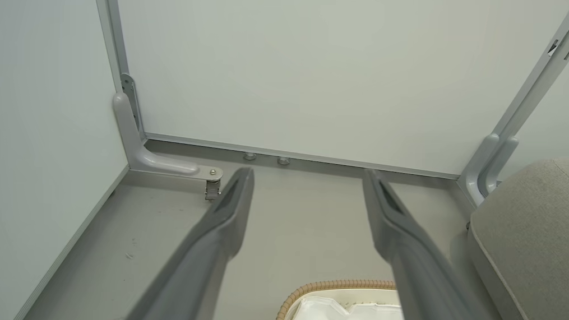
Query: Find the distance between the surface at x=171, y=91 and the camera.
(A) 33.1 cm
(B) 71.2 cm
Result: (B)
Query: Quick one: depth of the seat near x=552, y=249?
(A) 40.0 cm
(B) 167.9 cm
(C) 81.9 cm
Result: (A)
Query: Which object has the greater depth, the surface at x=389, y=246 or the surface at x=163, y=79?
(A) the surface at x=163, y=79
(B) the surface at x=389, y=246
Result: (A)
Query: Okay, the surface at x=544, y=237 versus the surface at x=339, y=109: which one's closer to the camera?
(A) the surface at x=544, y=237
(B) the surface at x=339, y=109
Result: (A)
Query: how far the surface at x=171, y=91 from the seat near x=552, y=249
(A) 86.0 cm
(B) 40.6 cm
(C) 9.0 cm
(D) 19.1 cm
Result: (A)
